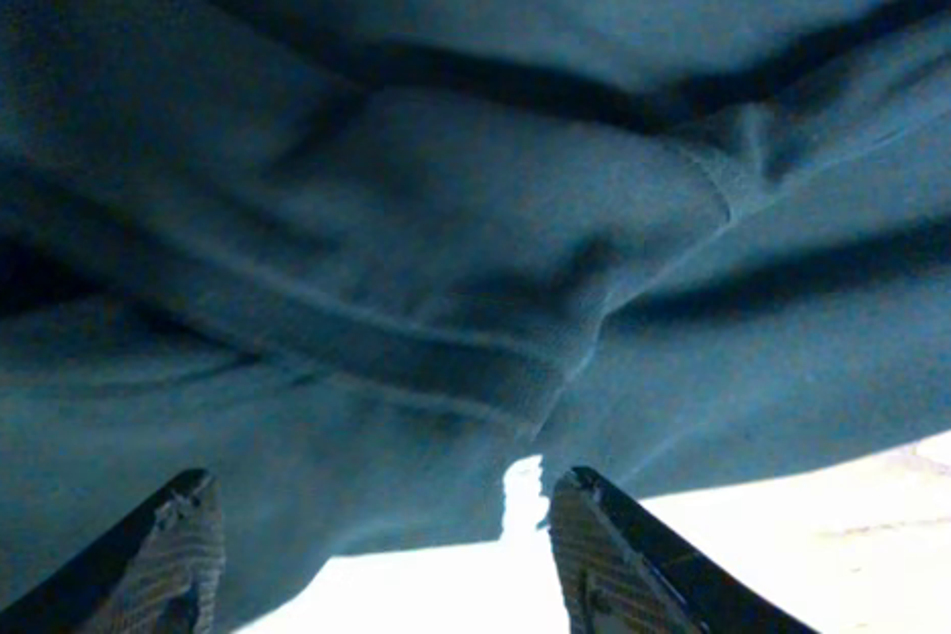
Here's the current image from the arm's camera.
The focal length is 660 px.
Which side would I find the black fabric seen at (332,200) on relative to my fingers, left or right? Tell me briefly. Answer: From what I can see, left.
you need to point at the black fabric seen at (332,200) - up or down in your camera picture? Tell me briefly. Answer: Up.
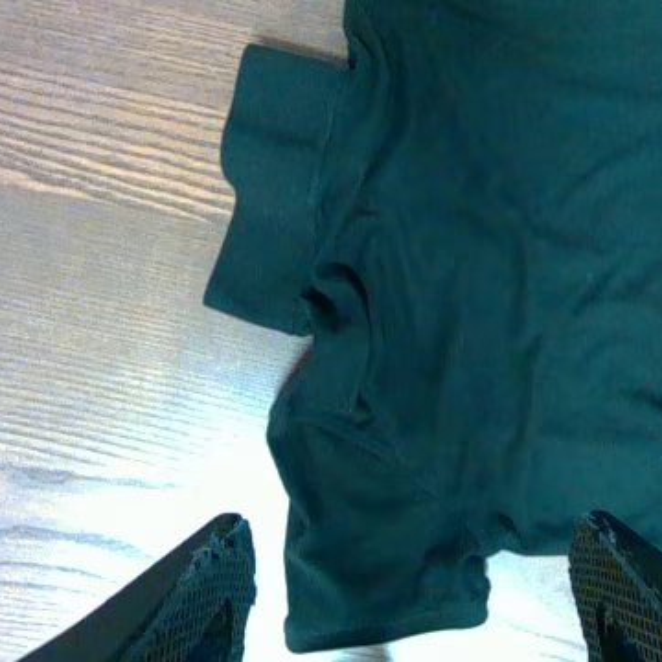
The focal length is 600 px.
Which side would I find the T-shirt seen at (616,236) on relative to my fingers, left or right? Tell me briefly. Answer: From what I can see, right.
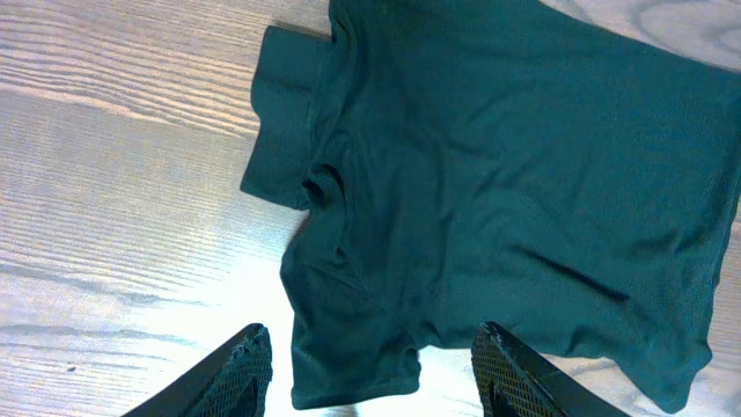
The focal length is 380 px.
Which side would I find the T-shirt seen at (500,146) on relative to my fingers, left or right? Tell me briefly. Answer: From what I can see, right.
